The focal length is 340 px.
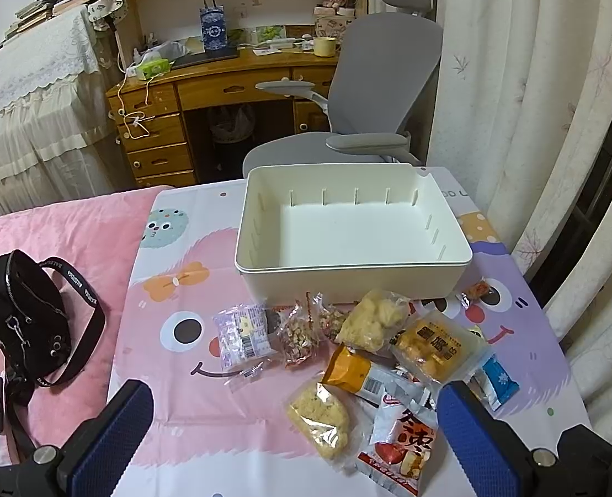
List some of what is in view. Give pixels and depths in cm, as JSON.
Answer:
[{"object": "pastry pack", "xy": [440, 346], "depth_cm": 36.2}, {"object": "grey office chair", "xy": [376, 79], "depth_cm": 99.6}, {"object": "cartoon cloth", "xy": [205, 410], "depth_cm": 37.1}, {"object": "red-and-white packet", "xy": [401, 445], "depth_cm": 29.1}, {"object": "yellow rice cake", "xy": [321, 415], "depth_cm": 33.9}, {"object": "black handbag", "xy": [23, 321], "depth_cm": 47.9}]

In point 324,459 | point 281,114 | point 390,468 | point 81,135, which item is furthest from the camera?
point 281,114

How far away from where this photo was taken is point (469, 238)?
0.581 meters

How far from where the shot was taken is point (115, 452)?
0.072 meters

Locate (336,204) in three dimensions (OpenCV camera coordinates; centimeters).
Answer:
(5.7, -8.3, 64.3)

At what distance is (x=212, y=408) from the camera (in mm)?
372

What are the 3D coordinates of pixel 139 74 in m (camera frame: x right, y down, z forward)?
(-0.734, -0.815, 1.276)

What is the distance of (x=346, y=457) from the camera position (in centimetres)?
32.8

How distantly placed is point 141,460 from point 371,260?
0.444m

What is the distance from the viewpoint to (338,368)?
364 mm

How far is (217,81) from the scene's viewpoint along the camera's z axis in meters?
1.301

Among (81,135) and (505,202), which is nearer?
(505,202)

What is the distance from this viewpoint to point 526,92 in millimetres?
424

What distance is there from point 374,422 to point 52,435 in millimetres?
584

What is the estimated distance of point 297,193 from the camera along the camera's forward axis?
24.70 inches

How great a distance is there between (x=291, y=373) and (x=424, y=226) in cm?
35.9

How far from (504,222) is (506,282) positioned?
13.1 centimetres

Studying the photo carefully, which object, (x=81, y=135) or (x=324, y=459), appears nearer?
(x=324, y=459)
